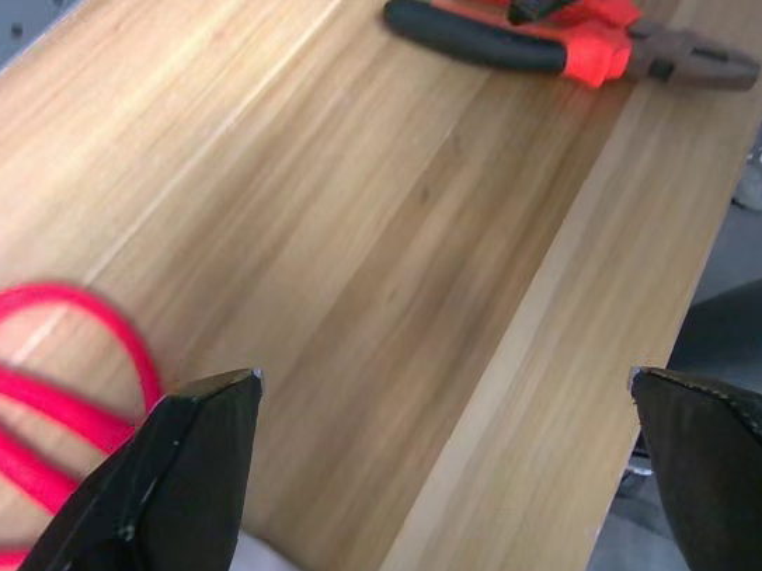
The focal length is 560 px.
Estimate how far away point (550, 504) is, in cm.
17.7
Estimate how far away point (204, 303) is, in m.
0.19
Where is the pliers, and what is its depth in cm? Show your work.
Position in the image: (592, 42)
Endpoints: (414, 42), (724, 45)
Apparent size = sqrt((724 - 414)**2 + (45 - 42)**2) = 310 px
True size ~ 12.7 cm
Distance = focal length * true size / apparent size = 560 * 12.7 / 310 = 22.9 cm
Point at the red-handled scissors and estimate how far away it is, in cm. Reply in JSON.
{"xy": [44, 483], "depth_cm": 15.9}
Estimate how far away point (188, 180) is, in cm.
20.6
